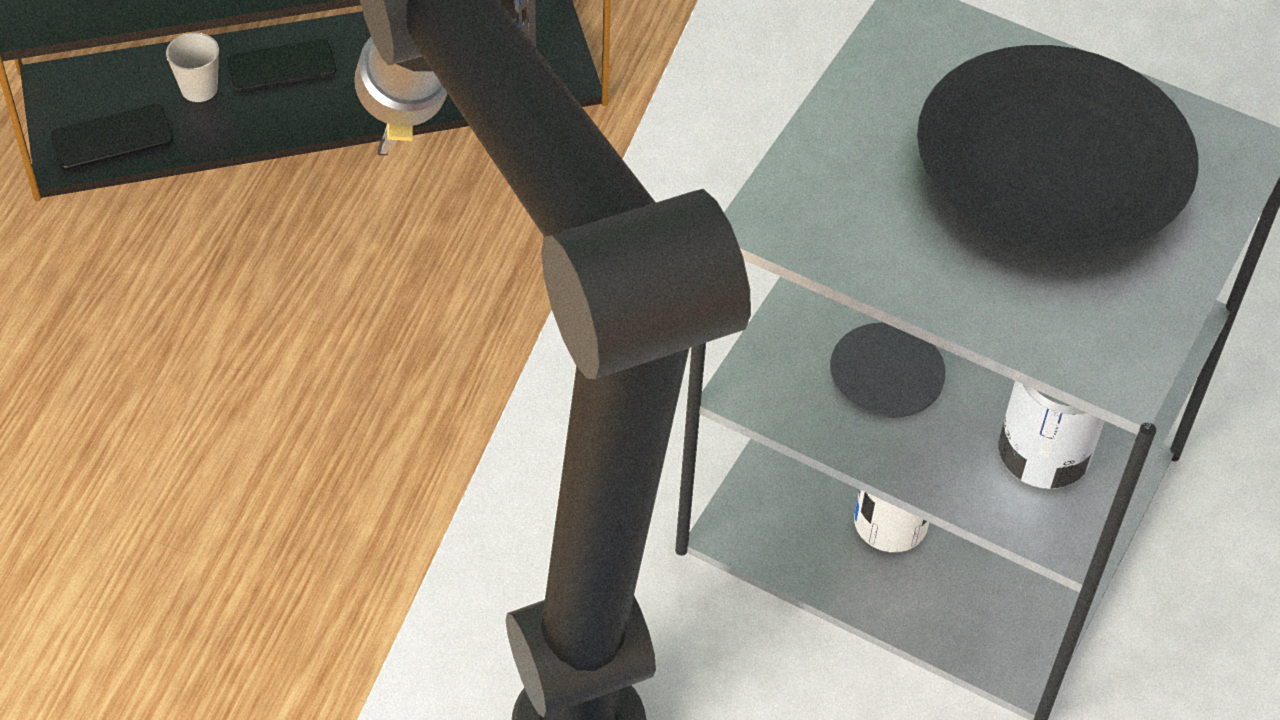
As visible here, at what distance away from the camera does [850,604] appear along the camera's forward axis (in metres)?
1.93

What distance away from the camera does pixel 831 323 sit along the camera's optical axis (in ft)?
6.06

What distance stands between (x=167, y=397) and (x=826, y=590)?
1237 millimetres

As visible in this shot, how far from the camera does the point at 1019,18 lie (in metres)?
2.39

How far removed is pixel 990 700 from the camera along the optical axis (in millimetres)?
1890

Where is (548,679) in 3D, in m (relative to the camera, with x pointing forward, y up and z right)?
(1.682, -0.242, -0.069)

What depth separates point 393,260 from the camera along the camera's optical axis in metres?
3.04

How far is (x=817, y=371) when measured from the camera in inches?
71.54

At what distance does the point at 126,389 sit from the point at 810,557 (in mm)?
1251

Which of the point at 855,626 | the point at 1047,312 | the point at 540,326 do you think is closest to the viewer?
the point at 1047,312

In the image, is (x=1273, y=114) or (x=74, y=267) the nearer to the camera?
(x=1273, y=114)

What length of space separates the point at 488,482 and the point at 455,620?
0.15 m

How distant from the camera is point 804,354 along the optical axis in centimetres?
182.7

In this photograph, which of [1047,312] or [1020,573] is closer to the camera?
[1047,312]

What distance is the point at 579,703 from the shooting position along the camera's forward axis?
171.9 centimetres

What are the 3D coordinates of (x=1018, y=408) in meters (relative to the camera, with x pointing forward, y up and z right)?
(1.703, -0.037, 0.291)

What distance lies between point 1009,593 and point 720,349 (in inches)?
14.45
